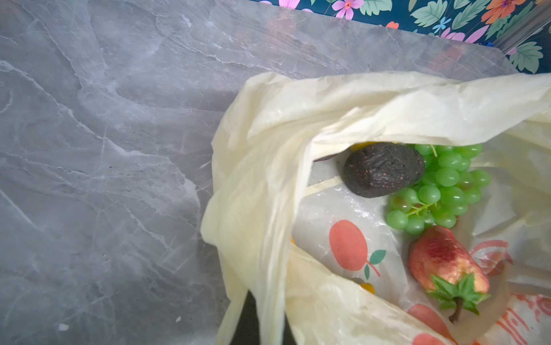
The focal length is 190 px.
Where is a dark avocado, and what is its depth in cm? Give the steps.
Position in the image: (383, 168)
Opposite edges: (343, 181), (421, 155)
Apparent size = √((421 - 343)² + (181 - 155)²) = 82 px
True size ≈ 8.0 cm
Distance = focal length × true size / apparent size = 190 × 8.0 / 82 = 18.5 cm
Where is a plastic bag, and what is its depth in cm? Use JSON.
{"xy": [431, 111], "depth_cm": 9.7}
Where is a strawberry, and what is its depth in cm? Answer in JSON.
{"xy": [444, 268], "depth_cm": 15.7}
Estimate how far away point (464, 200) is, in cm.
19.6
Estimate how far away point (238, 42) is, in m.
0.274
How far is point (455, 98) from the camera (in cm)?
10.2
